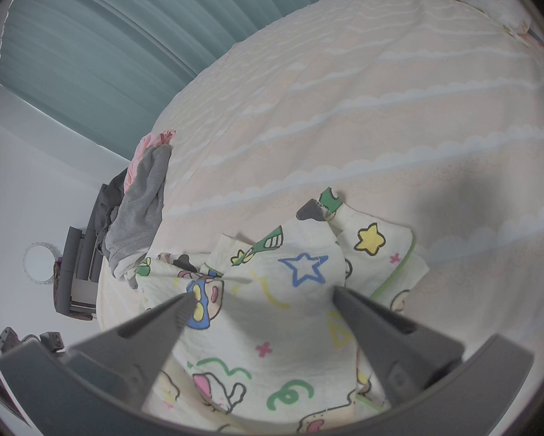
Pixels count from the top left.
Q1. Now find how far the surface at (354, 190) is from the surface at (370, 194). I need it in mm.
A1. 14 millimeters.

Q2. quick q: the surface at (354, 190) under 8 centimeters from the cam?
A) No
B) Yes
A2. A) No

